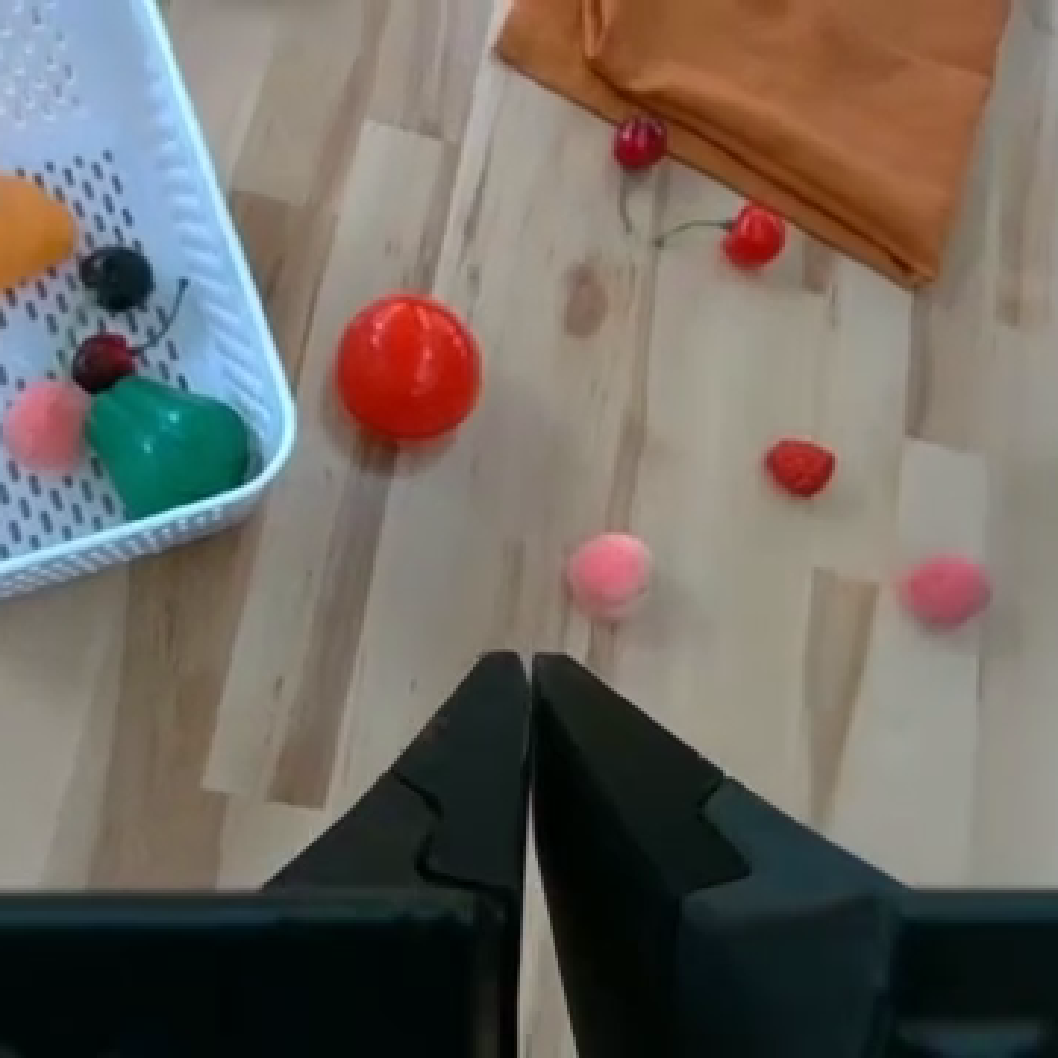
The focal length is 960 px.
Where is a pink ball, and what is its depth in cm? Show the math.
Location: (42, 418)
Opposite edges: (40, 474), (49, 381)
Span in pixels = √((49 - 40)² + (474 - 381)²) = 93 px
Real span ≈ 3.3 cm
Distance from the camera = focal length × real span / span in pixels = 960 × 3.3 / 93 = 34.1 cm
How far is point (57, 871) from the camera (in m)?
0.320
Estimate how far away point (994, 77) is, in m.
0.484
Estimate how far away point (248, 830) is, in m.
0.336
